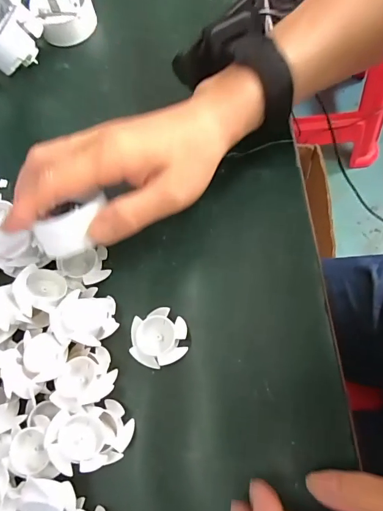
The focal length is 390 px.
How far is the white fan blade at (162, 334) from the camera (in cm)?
27.2
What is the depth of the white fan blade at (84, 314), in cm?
26.9
